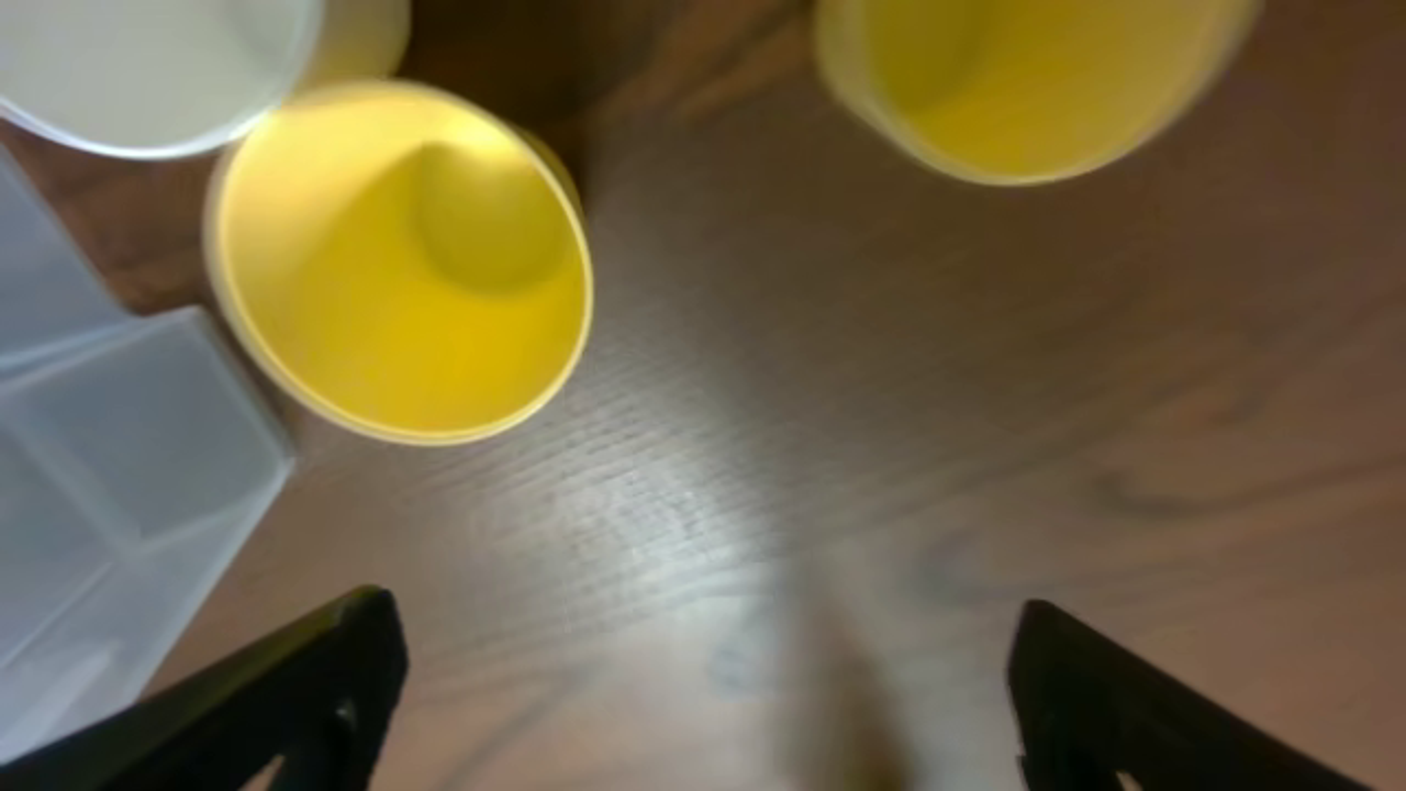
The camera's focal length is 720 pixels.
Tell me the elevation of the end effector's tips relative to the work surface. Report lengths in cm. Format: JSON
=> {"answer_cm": 15.7}
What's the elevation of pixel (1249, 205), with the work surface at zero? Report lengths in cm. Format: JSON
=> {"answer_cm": 0.0}
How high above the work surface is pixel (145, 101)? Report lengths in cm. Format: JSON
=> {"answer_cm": 7.3}
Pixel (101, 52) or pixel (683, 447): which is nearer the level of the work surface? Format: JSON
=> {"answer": "pixel (683, 447)"}
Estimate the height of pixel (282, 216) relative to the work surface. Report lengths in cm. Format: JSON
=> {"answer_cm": 6.3}
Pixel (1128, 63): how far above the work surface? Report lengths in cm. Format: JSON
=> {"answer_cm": 7.2}
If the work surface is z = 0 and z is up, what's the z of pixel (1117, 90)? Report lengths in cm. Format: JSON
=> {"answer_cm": 7.3}
